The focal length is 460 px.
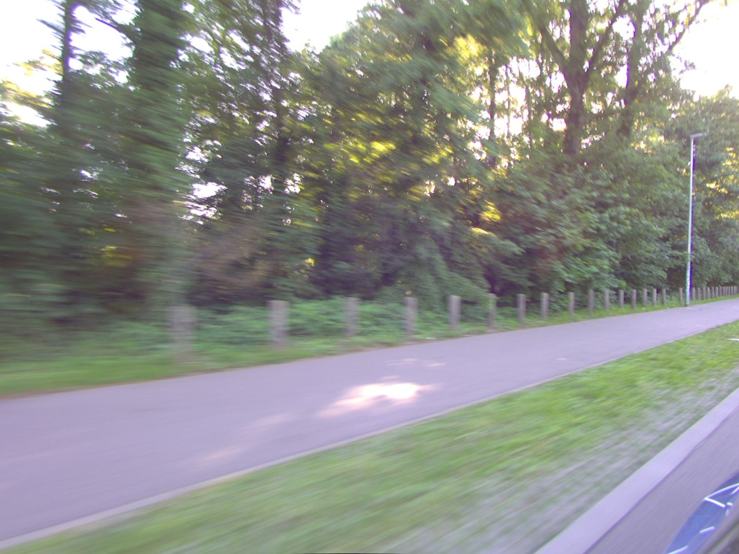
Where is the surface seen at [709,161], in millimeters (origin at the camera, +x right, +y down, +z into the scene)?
(22041, -7237, 30653)

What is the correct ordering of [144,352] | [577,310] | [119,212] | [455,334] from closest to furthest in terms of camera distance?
[144,352] < [119,212] < [455,334] < [577,310]

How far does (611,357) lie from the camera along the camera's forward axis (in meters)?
8.47

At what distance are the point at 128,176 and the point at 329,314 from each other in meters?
4.58

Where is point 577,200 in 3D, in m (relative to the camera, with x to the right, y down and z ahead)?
(7.20, -2.57, 16.17)

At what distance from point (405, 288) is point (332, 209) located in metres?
2.95

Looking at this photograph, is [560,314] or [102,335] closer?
[102,335]

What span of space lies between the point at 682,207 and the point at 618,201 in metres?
13.2

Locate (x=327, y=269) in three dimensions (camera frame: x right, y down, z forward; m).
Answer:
(-1.22, -0.20, 13.20)

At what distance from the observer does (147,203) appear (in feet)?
26.1

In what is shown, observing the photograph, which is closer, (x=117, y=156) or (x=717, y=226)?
(x=117, y=156)

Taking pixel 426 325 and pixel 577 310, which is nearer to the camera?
pixel 426 325

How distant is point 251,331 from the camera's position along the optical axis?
26.8 ft

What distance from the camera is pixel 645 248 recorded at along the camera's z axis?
2442 centimetres

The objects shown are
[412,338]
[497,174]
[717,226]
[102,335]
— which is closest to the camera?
[102,335]

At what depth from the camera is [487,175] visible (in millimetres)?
13587

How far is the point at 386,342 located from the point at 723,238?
31.6 m

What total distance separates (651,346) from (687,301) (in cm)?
2040

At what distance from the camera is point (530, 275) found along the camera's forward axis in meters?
15.4

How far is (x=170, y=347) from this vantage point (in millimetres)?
7016

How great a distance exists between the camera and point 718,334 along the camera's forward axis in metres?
11.9

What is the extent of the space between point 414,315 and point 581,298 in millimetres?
9016

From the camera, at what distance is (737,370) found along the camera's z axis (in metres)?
7.70
